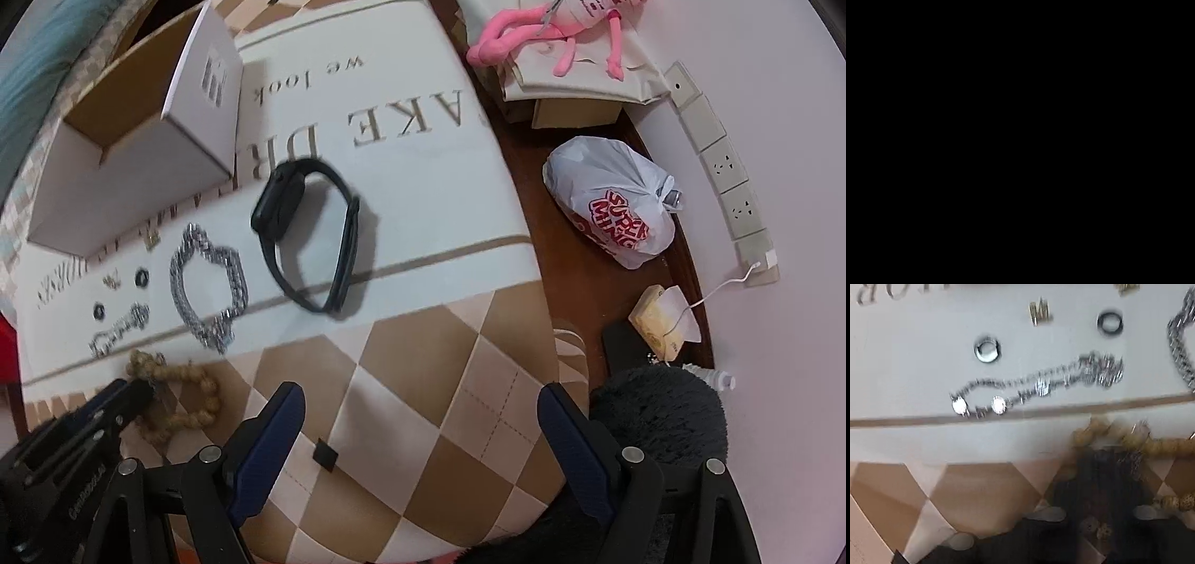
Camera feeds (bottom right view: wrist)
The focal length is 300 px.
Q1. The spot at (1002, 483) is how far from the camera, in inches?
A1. 5.6 inches

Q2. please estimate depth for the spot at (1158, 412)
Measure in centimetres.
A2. 13.3 centimetres

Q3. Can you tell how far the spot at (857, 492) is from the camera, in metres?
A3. 0.154 metres

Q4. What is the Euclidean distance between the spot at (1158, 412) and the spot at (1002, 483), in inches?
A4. 3.3 inches

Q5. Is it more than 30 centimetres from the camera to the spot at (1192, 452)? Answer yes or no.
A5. No

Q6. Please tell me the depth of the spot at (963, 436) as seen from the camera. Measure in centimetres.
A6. 14.6 centimetres

